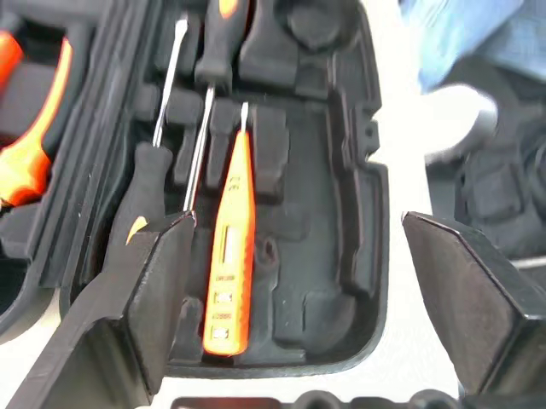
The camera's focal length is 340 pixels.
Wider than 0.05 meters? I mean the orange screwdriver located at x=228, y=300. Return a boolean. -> False
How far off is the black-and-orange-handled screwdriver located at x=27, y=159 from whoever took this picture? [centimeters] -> 14.9
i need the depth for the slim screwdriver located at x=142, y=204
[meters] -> 0.155
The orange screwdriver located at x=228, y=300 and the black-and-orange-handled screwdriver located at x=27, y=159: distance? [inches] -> 4.3
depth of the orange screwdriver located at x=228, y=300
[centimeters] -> 14.3
